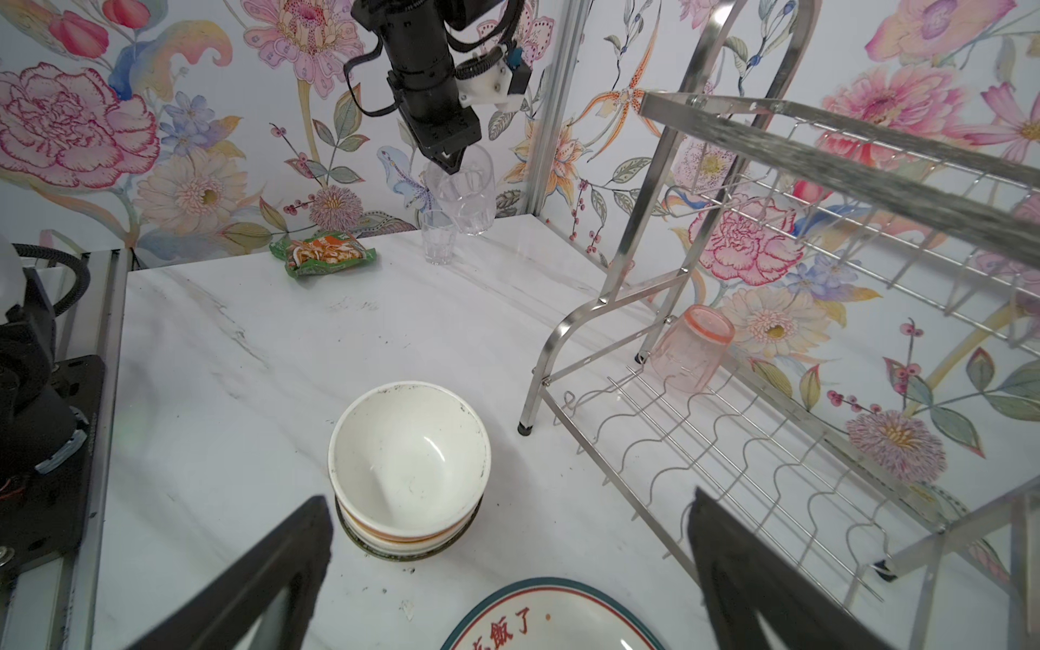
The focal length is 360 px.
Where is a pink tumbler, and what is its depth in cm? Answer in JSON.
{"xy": [688, 353], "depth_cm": 42.0}
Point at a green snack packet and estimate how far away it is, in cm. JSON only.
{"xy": [326, 253], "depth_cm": 55.2}
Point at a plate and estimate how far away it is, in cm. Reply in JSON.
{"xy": [543, 612], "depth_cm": 27.4}
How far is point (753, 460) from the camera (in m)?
0.445
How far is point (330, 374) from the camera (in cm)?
42.6
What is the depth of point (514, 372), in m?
0.482
